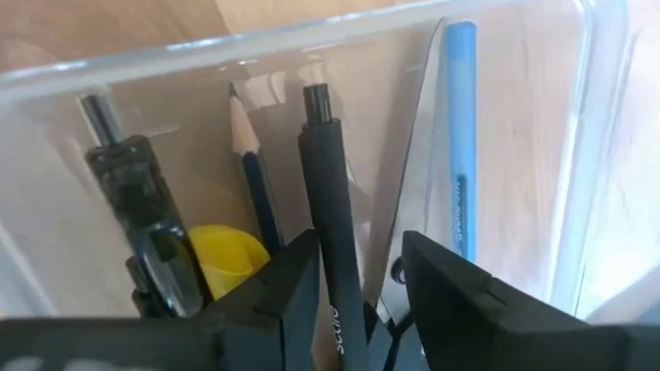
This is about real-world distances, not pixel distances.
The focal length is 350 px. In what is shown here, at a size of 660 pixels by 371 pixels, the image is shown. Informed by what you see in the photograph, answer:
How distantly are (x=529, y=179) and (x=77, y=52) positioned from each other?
0.16 meters

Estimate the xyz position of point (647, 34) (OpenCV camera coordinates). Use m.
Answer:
(0.129, -0.061, 0.142)

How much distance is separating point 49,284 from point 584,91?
7.51 inches

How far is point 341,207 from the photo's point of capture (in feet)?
0.31

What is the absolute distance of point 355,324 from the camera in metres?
0.11

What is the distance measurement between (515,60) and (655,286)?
8.69 inches

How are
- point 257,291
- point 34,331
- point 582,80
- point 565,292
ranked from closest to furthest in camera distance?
point 34,331 → point 257,291 → point 582,80 → point 565,292

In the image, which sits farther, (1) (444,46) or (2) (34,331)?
(1) (444,46)

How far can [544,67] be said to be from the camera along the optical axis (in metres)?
0.13

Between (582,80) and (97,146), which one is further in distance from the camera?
(582,80)

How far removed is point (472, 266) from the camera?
76 mm

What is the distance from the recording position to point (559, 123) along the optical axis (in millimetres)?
139

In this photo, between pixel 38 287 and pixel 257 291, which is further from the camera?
pixel 38 287

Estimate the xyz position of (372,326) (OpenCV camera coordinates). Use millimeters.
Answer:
(15, 51, 125)

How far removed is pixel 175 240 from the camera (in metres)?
0.08

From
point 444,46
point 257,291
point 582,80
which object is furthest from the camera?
point 582,80

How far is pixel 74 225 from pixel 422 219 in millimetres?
106

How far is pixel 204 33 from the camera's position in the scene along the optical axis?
0.264 ft

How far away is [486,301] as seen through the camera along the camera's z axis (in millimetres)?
61

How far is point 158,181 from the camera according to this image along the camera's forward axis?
0.08m

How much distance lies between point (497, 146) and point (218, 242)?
4.12 inches

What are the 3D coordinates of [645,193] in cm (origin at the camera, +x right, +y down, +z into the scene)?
(16.9, 0.4, 18.6)
